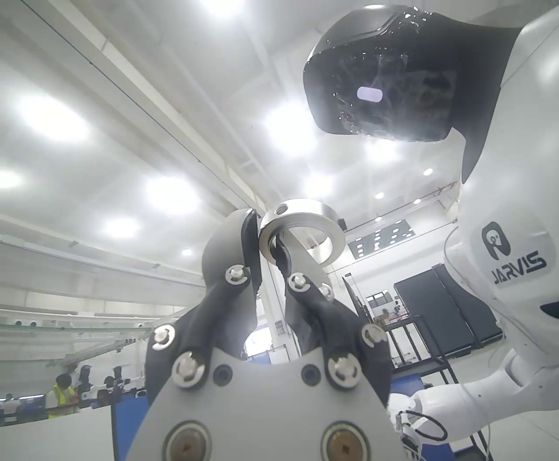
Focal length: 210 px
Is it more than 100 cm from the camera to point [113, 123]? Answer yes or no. yes
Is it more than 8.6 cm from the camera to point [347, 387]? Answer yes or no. no
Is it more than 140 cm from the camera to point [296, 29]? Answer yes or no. yes
